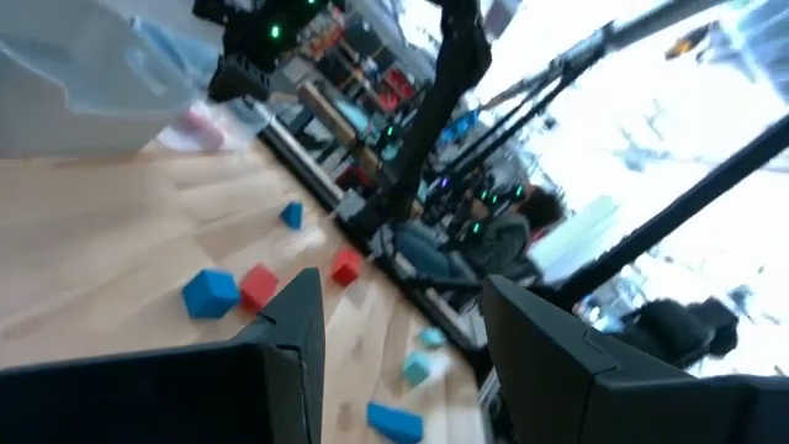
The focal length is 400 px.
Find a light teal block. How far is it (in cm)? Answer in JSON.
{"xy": [417, 361], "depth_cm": 54.8}
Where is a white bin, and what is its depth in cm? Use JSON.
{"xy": [94, 93], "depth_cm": 41.4}
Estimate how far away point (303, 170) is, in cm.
79.1
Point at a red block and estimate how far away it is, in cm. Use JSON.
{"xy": [259, 283], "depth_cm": 40.4}
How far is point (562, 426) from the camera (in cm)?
6.6
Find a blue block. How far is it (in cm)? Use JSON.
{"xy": [212, 296], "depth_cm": 32.2}
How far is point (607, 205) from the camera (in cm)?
360.5
